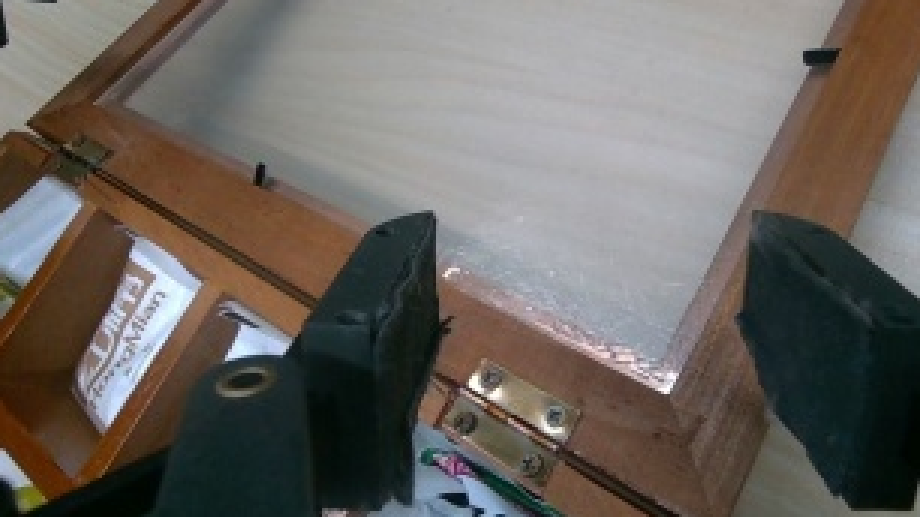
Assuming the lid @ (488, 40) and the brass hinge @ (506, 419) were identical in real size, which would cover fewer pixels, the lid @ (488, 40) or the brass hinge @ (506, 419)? the lid
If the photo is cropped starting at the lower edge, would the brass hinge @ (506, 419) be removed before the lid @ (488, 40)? yes
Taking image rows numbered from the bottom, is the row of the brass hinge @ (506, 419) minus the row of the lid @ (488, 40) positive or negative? negative
